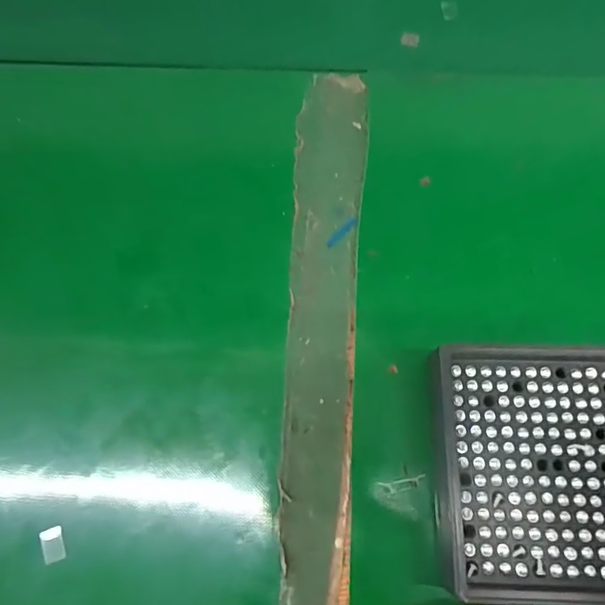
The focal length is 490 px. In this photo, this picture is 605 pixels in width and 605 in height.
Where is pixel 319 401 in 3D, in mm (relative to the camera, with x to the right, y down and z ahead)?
(7, 43, 212)

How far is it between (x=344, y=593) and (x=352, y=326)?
108 millimetres

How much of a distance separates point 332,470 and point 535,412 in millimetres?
85

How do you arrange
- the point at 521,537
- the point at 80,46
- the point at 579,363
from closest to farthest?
the point at 521,537, the point at 579,363, the point at 80,46

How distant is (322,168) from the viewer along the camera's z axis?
0.824 feet

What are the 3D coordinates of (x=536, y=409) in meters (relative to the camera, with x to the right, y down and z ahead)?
(0.093, 0.042, 0.196)

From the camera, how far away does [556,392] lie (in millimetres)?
198

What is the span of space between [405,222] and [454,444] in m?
0.106

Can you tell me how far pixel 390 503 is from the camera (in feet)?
0.652

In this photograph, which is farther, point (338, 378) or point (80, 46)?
point (80, 46)

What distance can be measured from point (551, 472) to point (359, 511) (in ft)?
0.248

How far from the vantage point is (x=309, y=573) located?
0.190 metres

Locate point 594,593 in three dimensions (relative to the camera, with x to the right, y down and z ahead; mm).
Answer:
(104, 103, 175)

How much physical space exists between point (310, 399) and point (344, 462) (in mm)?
30

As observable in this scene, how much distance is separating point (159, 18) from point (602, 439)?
67.2 centimetres

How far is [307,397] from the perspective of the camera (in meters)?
0.212

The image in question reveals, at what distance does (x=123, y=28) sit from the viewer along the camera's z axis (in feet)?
1.957

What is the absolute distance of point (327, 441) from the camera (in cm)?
20.8

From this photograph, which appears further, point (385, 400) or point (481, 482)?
point (385, 400)

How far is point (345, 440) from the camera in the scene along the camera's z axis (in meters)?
0.209

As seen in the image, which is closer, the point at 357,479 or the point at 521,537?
the point at 521,537

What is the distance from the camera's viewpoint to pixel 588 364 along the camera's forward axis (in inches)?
7.88

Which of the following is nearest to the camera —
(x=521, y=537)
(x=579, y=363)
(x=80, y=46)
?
(x=521, y=537)
